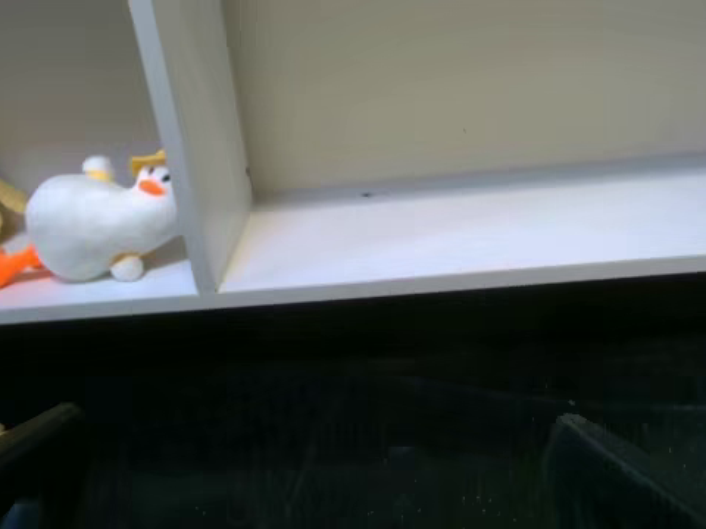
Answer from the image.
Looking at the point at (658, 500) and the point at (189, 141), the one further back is the point at (189, 141).
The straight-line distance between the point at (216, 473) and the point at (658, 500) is 0.27 m.
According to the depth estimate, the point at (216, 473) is 0.29 m from the camera.
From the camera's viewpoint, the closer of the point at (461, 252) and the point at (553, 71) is the point at (461, 252).
